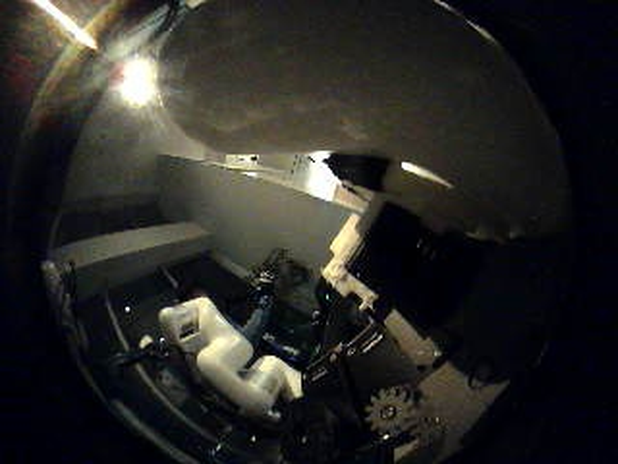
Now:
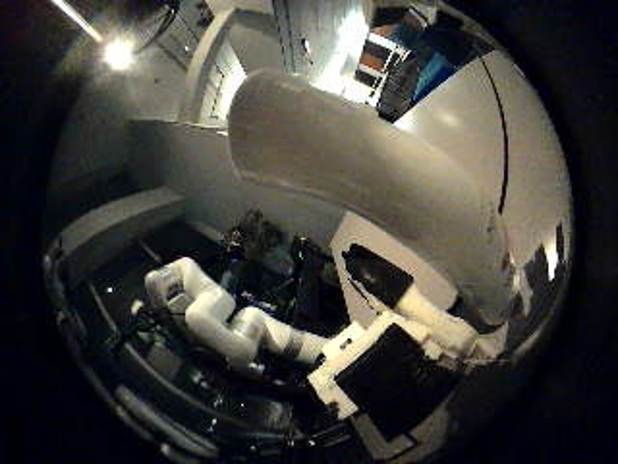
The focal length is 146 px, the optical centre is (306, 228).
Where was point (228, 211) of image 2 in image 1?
[257, 250]
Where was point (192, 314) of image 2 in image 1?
[203, 358]
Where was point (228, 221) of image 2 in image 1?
[256, 258]
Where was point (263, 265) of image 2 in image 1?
[288, 305]
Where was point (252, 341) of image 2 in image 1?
[268, 393]
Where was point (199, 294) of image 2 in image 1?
[215, 338]
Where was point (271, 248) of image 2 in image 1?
[296, 286]
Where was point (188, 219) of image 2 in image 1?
[215, 255]
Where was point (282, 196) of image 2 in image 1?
[308, 234]
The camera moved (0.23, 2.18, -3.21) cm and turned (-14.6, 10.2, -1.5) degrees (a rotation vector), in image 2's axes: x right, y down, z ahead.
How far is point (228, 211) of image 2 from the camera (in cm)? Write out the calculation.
Match in image 1: (257, 250)
Lens distortion: small
Without the rotation = (257, 250) rotated by (14.6, -10.2, 1.5) degrees = (226, 211)
Parallax in x = 226 - 228 = -2 px, too small to triangulate
Depth ≈ 239.6 cm
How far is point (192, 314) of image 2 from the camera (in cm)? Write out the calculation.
Match in image 1: (203, 358)
Lens distortion: too large to triangulate
Depth ≈ 25.4 cm
